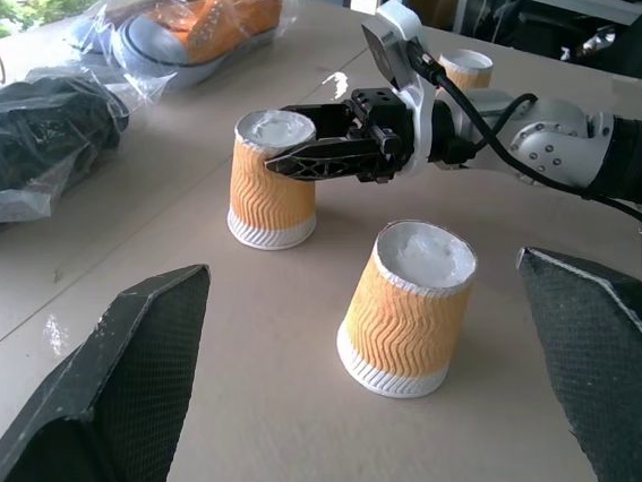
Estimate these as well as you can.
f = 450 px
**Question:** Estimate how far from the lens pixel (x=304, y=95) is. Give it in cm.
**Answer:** 52.9

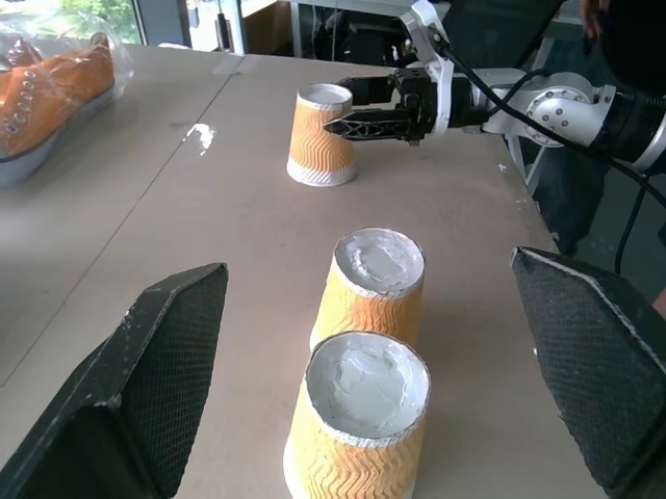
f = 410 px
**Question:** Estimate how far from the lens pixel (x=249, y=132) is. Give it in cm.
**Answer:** 49.3

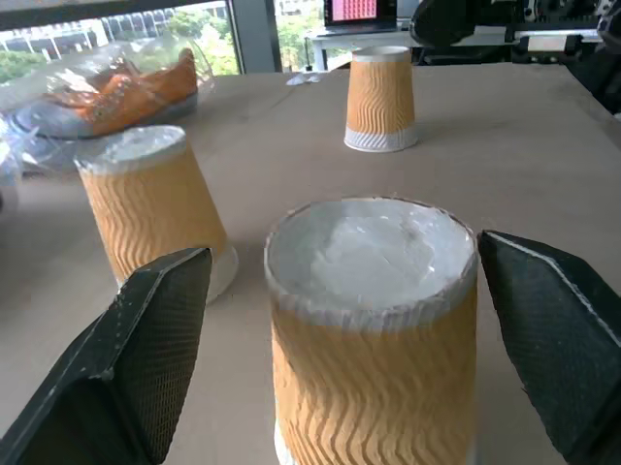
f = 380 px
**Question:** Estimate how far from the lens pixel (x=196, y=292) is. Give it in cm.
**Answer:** 9.0

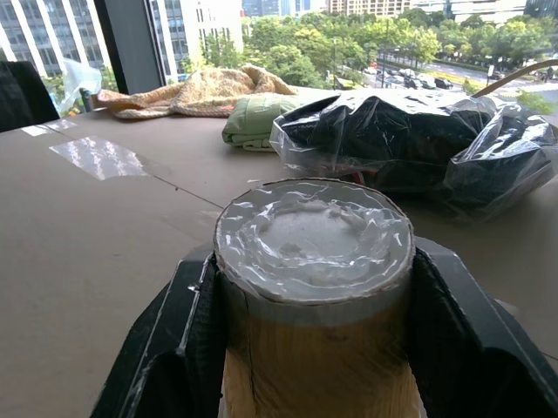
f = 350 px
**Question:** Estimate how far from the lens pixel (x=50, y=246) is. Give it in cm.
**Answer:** 22.9

